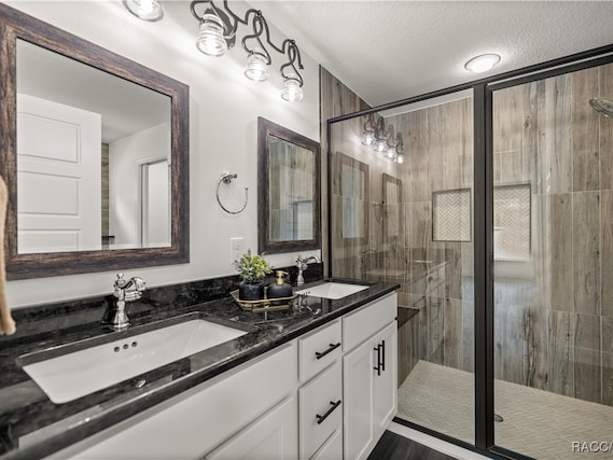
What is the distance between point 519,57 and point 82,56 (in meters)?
2.56

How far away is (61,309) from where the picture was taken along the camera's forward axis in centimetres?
97

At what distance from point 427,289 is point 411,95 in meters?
1.70

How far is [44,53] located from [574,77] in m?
2.25

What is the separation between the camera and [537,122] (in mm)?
1767

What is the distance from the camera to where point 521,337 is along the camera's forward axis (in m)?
1.81

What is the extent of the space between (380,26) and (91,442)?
219 cm

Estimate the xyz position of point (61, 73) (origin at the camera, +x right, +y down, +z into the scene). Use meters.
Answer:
(-0.80, -0.51, 1.01)

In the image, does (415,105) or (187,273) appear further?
(415,105)

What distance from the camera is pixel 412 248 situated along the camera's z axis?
7.05 ft

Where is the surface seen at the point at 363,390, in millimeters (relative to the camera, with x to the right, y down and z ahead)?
(284, 800, 1547)

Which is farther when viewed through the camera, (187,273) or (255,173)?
(255,173)

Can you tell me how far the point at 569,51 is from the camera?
2.06 meters

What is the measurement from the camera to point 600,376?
1.66 metres

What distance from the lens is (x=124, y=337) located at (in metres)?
1.00

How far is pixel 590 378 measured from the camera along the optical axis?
1.69m

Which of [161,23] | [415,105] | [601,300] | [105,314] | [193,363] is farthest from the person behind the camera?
[415,105]

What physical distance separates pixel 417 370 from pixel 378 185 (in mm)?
1317

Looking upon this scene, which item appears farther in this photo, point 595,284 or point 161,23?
point 595,284

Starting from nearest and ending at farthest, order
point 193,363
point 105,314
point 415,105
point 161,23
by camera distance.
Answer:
point 193,363 < point 105,314 < point 161,23 < point 415,105

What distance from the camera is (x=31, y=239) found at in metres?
0.93

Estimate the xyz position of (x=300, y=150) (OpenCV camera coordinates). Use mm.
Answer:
(-43, -526, 2045)

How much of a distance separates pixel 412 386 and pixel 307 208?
1395 mm
